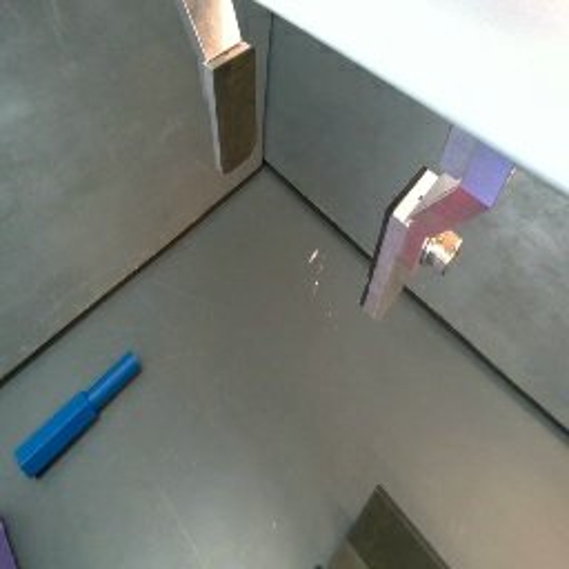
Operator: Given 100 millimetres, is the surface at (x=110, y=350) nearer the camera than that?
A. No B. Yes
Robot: A
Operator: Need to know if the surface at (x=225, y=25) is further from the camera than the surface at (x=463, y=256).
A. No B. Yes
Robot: A
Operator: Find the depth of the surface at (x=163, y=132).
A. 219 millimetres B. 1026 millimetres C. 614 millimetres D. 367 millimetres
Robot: D
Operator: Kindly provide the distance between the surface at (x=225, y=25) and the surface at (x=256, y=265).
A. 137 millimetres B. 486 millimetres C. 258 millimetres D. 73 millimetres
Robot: C
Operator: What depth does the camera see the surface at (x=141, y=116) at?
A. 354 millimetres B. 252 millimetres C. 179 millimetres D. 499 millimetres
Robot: A
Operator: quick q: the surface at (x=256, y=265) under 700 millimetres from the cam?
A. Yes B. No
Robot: A
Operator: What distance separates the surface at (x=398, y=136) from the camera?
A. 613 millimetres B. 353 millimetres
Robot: B
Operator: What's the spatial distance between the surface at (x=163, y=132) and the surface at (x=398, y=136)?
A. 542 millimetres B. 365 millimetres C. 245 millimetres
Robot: C
